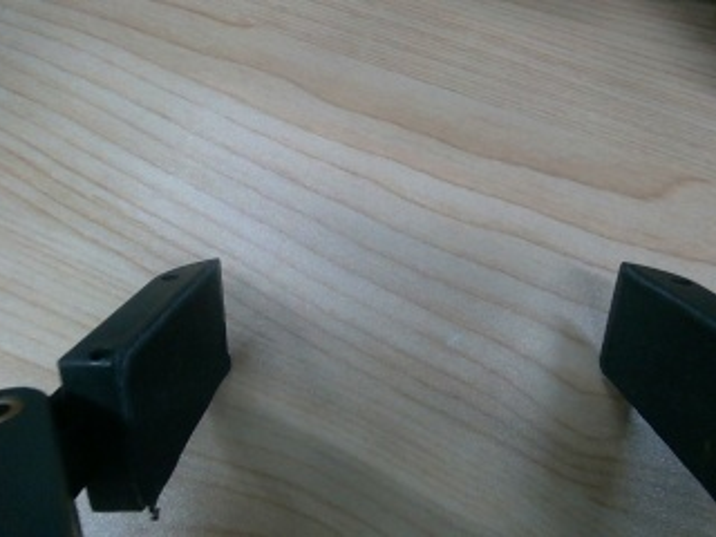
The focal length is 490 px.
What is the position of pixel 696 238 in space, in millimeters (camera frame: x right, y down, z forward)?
(82, -7, 116)

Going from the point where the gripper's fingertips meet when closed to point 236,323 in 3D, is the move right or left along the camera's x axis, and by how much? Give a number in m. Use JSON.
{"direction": "left", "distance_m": 0.038}

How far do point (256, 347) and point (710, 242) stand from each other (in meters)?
0.110

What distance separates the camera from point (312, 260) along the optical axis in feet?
0.379

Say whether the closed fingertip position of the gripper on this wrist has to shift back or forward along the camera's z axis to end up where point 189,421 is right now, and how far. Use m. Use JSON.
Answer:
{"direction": "back", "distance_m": 0.035}

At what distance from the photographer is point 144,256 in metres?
0.117

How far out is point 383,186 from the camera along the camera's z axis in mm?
125

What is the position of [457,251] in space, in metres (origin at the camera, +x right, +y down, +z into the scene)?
(0.024, -0.004, 0.116)

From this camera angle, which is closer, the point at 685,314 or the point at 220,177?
the point at 685,314

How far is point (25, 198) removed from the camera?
12.6cm

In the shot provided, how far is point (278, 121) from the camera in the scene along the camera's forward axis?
0.445 feet

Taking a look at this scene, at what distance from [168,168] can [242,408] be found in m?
0.067

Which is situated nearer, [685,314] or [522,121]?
[685,314]

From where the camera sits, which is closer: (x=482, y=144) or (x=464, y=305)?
(x=464, y=305)

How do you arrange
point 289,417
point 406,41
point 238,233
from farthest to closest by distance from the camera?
1. point 406,41
2. point 238,233
3. point 289,417

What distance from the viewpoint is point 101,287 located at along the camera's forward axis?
114 millimetres

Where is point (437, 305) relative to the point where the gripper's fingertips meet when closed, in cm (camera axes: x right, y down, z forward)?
(0.7, 0.2, -0.3)

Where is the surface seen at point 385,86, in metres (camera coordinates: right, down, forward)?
(0.008, -0.053, 0.141)

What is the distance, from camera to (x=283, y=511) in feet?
0.300

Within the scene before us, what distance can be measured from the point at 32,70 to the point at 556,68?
0.157 metres

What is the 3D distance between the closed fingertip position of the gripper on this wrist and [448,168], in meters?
0.038

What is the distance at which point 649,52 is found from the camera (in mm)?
146

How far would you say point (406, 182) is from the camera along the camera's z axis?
0.125m

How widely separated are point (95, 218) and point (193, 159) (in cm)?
2.8

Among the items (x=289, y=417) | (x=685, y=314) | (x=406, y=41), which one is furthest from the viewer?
(x=406, y=41)

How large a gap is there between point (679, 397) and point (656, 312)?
0.013 meters
